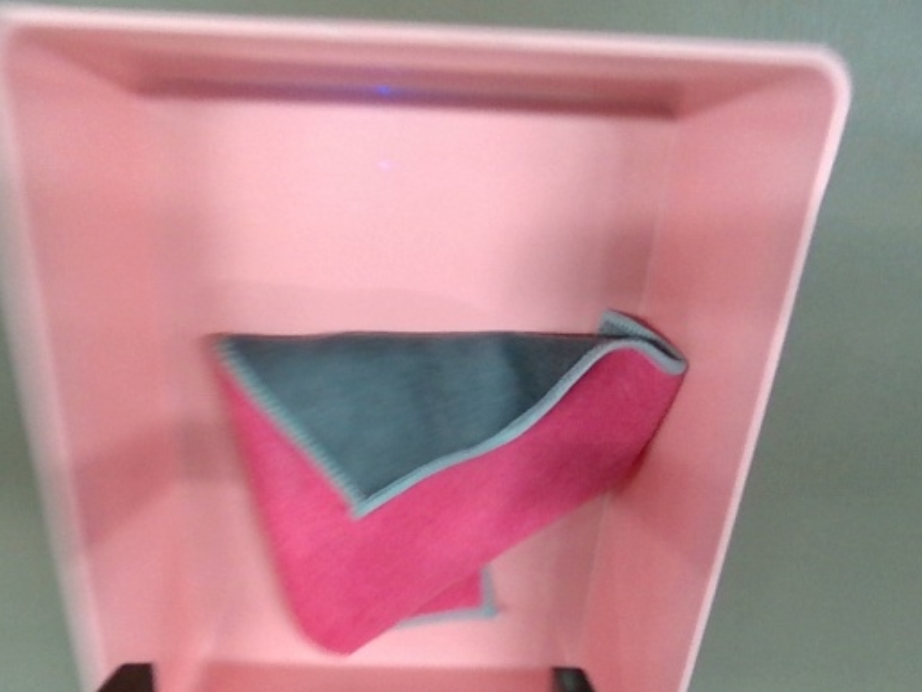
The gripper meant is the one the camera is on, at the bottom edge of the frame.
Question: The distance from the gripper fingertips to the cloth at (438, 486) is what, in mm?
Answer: The separation between the fingertips and the cloth at (438, 486) measures 177 mm.

